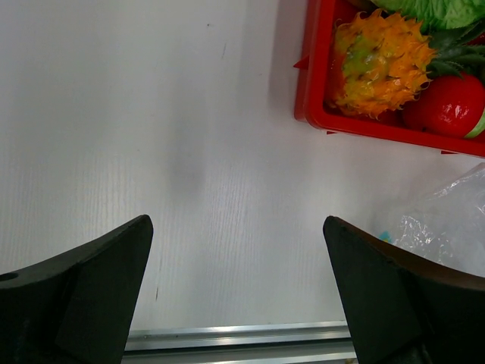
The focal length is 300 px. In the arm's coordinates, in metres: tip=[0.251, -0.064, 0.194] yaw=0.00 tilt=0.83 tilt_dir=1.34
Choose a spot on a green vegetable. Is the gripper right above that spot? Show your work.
Green vegetable: at (438, 14)
Going straight down, the gripper lands at: (199, 191)
Error right in the image ≈ 0.227 m
Error up in the image ≈ 0.182 m
Image right, in the arm's axes = (cos(yaw), sin(yaw)) = (cos(0.00), sin(0.00)) = (1.000, 0.000)
Image up, in the arm's axes = (-sin(yaw), cos(yaw)) = (0.000, 1.000)
Move = error right × image right + error up × image up = 0.227 × (1.000, 0.000) + 0.182 × (0.000, 1.000) = (0.227, 0.182) m
Goal = tip + move = (0.251, -0.064) + (0.227, 0.182) = (0.478, 0.118) m
Length of the move = √(0.227² + 0.182²) = 0.291 m
Lined up (within 0.02 m)? 0.291 ≥ 0.02, so no
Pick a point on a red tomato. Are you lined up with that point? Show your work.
Red tomato: at (449, 108)
Going straight down, the gripper lands at: (199, 191)
Error right in the image ≈ 0.256 m
Error up in the image ≈ 0.094 m
Image right, in the arm's axes = (cos(yaw), sin(yaw)) = (cos(0.00), sin(0.00)) = (1.000, 0.000)
Image up, in the arm's axes = (-sin(yaw), cos(yaw)) = (0.000, 1.000)
Move = error right × image right + error up × image up = 0.256 × (1.000, 0.000) + 0.094 × (0.000, 1.000) = (0.256, 0.094) m
Goal = tip + move = (0.251, -0.064) + (0.256, 0.094) = (0.507, 0.030) m
Length of the move = √(0.256² + 0.094²) = 0.273 m
Lined up (within 0.02 m)? 0.273 ≥ 0.02, so no
